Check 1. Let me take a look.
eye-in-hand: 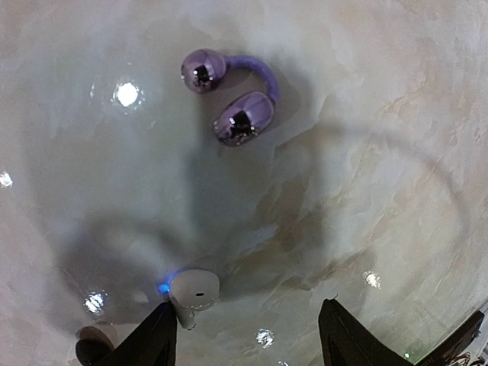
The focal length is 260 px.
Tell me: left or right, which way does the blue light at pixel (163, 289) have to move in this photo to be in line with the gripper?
right
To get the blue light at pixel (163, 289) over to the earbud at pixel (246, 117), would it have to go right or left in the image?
right
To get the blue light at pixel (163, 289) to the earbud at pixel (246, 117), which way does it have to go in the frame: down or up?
up
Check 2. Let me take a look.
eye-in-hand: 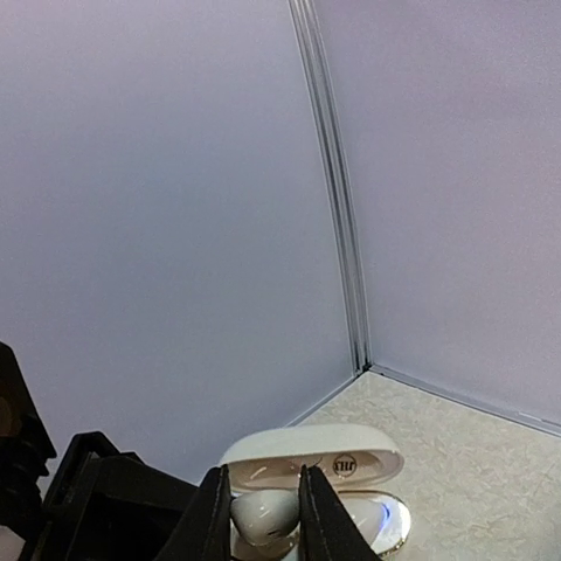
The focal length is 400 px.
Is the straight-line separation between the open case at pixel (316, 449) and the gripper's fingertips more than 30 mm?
no
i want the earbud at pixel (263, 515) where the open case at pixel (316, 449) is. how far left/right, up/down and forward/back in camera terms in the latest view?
right 15 mm, up 11 mm, forward 16 mm
